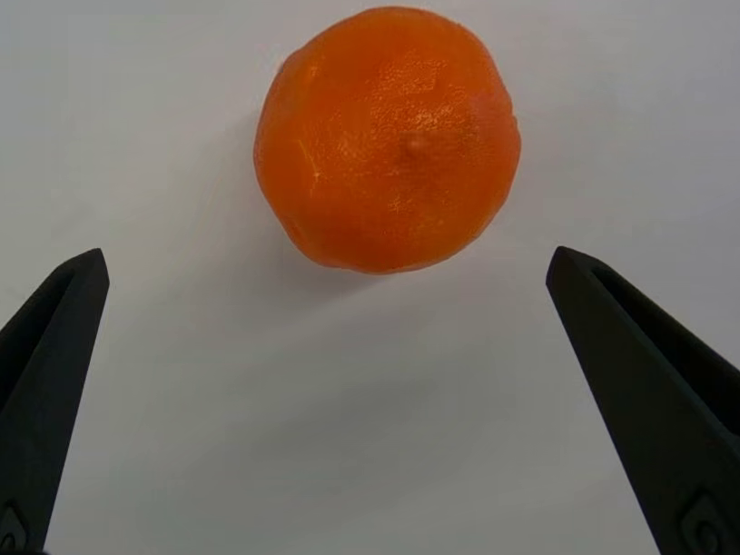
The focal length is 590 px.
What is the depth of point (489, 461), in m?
0.235
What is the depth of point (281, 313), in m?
0.227
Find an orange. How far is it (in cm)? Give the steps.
Pixel: (386, 136)
Endpoints: (268, 202), (503, 84)
Apparent size = sqrt((503 - 268)**2 + (202 - 84)**2) = 263 px
Real size ~ 6.8 cm
Depth = focal length * real size / apparent size = 590 * 6.8 / 263 = 15.3 cm
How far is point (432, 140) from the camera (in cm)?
14.0
